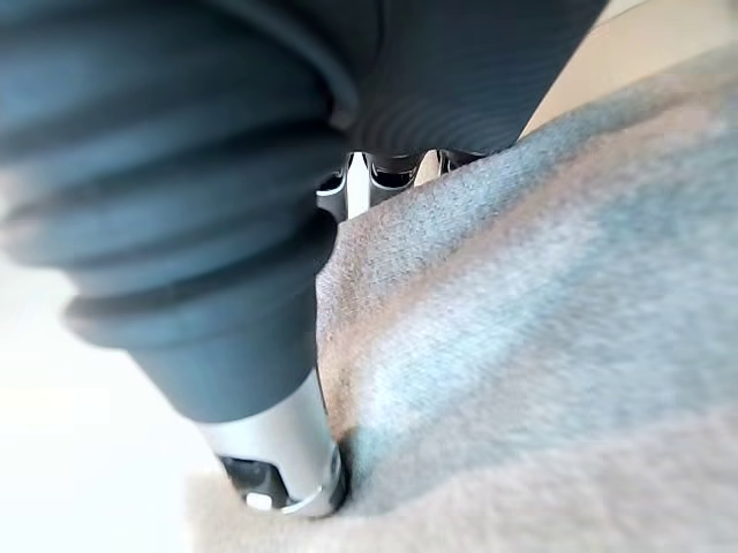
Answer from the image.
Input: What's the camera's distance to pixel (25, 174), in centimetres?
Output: Somewhere near 4.4 centimetres.
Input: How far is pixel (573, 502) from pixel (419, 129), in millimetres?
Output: approx 91 millimetres
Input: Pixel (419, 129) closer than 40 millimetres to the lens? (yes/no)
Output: no
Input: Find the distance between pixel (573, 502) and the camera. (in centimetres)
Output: 7.6 centimetres, roughly.
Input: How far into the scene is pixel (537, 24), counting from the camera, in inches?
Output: 2.5 inches.
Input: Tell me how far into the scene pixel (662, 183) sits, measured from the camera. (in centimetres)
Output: Approximately 10.4 centimetres.
